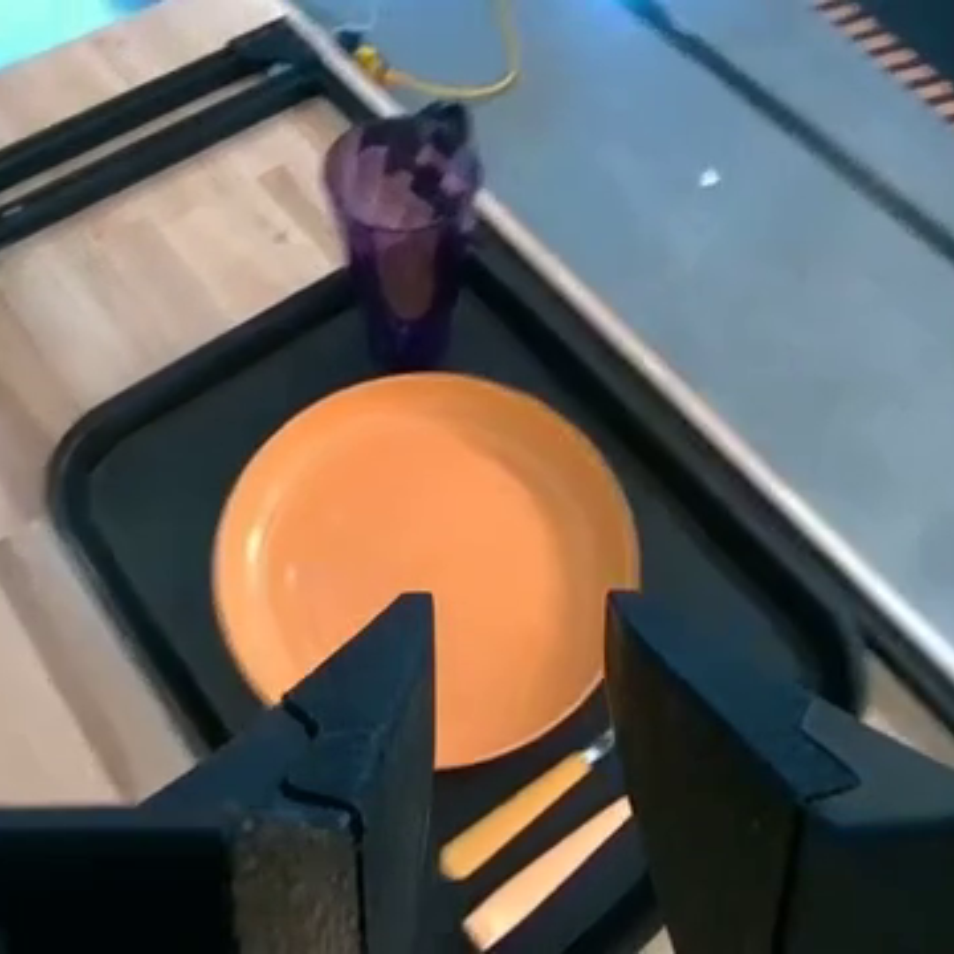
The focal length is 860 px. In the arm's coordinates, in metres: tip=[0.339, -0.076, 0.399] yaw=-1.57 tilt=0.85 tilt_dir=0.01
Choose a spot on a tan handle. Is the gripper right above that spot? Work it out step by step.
Tan handle: pixel (470, 849)
Where the gripper would land: (472, 864)
Gap right in the picture ≈ -0.001 m
Gap up in the picture ≈ 0.007 m
Picture right, in the arm's axes = (cos(yaw), sin(yaw)) = (cos(-1.57), sin(-1.57)) = (0.001, -1.000)
Picture up, in the arm's axes = (-sin(yaw), cos(yaw)) = (1.000, 0.001)
Move = gap right * picture right + gap up * picture up = -0.001 * (0.001, -1.000) + 0.007 * (1.000, 0.001) = (0.007, 0.001) m
New position = tip + move = (0.339, -0.076) + (0.007, 0.001) = (0.346, -0.075) m
Distance to move = sqrt(0.007^2 + 0.001^2) = 0.007 m
Lined up (within 0.02 m)? 0.007 < 0.02, so yes
